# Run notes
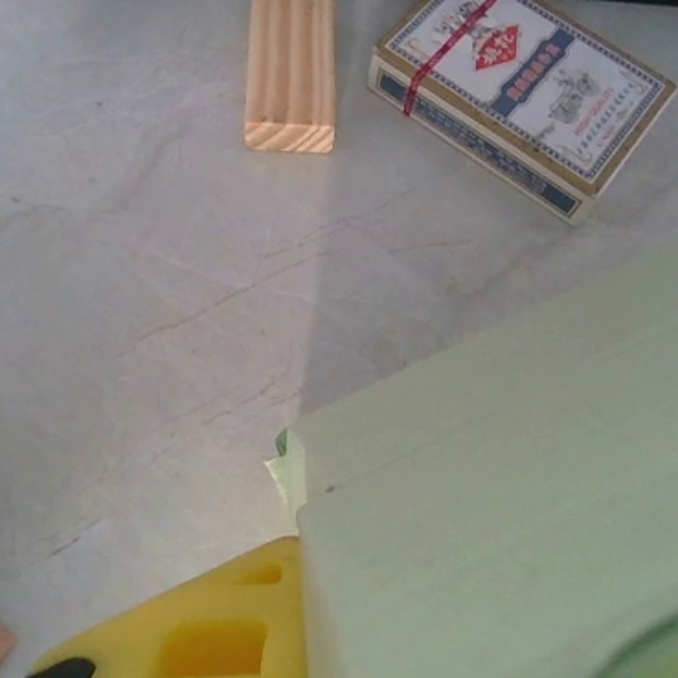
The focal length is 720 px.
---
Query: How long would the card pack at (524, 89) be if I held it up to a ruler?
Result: My estimate is 8.7cm.
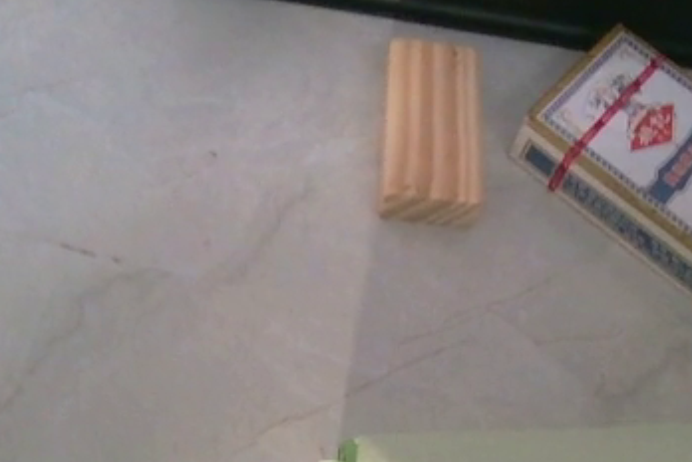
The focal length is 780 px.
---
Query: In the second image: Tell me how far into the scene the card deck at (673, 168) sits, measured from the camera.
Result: Around 24.1cm.
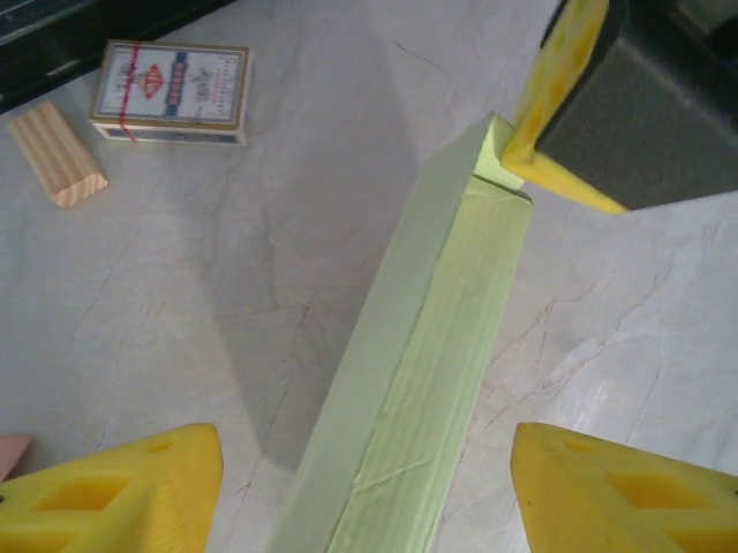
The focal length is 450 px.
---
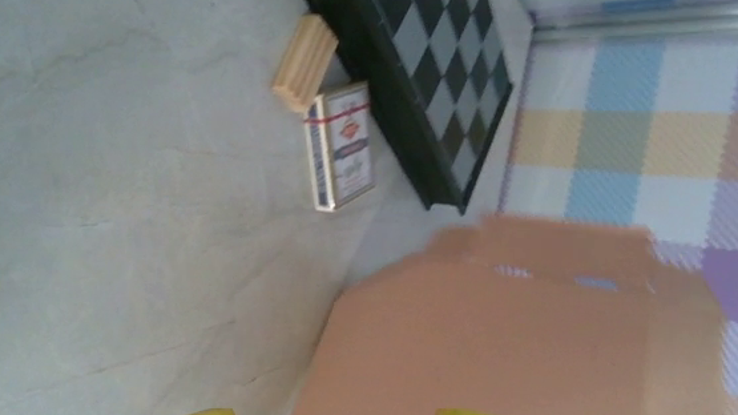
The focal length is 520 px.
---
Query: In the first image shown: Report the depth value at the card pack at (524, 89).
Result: 23.8cm or so.
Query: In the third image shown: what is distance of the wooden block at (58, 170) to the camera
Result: The depth is 25.7cm.
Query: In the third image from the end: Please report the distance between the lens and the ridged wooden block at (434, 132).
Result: 23.7cm, roughly.
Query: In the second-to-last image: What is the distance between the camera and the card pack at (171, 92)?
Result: Looks like 26.8cm.
